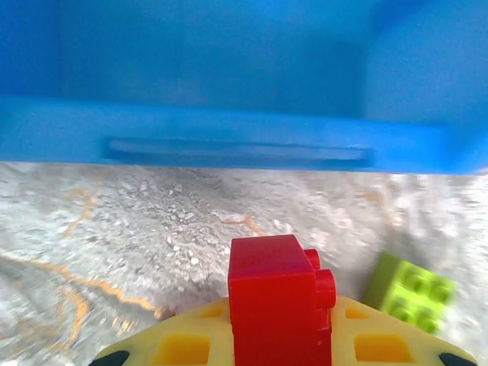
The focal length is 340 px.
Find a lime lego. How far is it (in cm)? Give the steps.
Location: (410, 292)
Edges: (371, 275), (445, 309)
Span in pixels = sqrt((445 - 371)^2 + (309 - 275)^2) = 81 px
True span ≈ 3.7 cm
Depth = focal length * true span / span in pixels = 340 * 3.7 / 81 = 15.5 cm
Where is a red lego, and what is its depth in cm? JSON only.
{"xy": [275, 315], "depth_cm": 6.5}
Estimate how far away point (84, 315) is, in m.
0.14
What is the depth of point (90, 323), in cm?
13.6
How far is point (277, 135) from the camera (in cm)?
9.3
